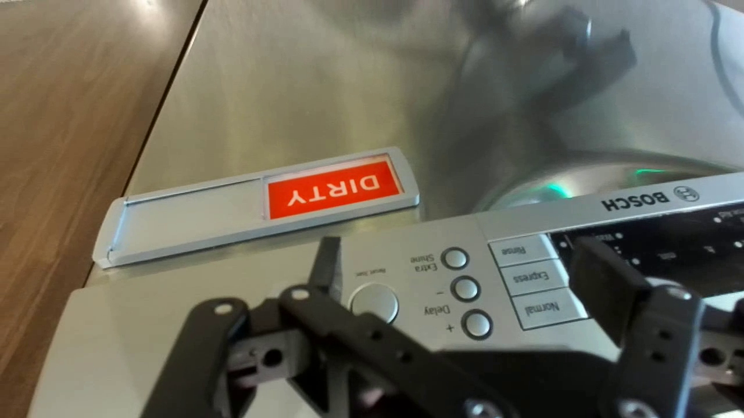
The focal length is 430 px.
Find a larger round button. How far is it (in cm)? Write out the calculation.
Location: (375, 301)
Opposite edges: (354, 295), (398, 307)
Apparent span = √((398 - 354)² + (307 - 295)²) = 46 px
True span ≈ 2.1 cm
Depth = focal length × true span / apparent span = 430 × 2.1 / 46 = 19.6 cm
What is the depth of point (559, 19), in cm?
44.9
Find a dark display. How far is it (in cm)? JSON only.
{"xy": [686, 250], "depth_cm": 19.9}
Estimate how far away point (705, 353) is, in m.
0.114
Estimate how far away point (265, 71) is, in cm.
38.1
